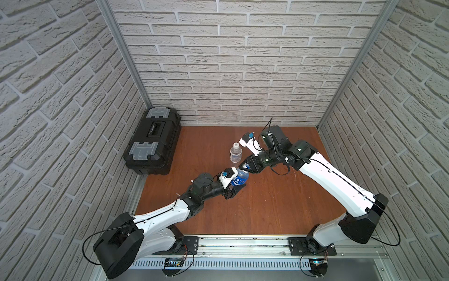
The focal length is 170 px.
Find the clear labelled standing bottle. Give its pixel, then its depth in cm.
(236, 153), 87.1 cm
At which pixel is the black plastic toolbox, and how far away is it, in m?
(151, 149), 0.870 m
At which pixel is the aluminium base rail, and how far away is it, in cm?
(230, 252), 74.0 cm
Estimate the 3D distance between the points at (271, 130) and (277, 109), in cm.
68.7
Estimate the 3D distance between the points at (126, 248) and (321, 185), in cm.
53.1
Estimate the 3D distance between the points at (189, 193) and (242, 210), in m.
0.331
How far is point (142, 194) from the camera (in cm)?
91.1
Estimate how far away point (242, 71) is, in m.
0.957
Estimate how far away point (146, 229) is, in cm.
44.9
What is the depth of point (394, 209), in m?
0.696
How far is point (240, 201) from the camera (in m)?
0.888
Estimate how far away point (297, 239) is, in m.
0.768
